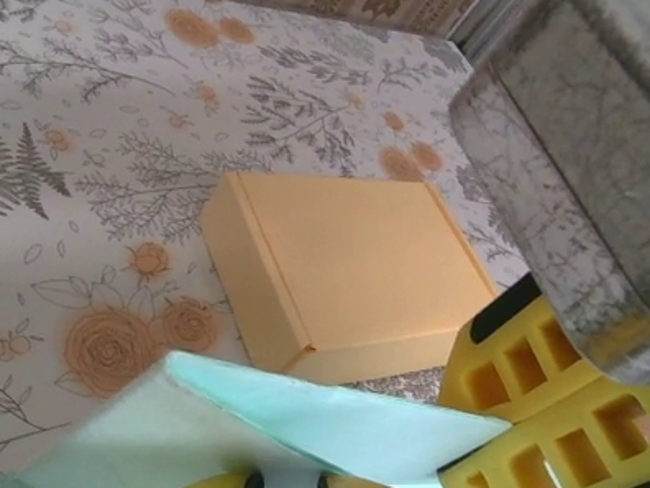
[INFO] the flat orange box near (347,268) range from camera: 320mm
[INFO] distance camera to the spot at (32,45): 355mm
[INFO] the spot at (473,112) camera range: 81mm
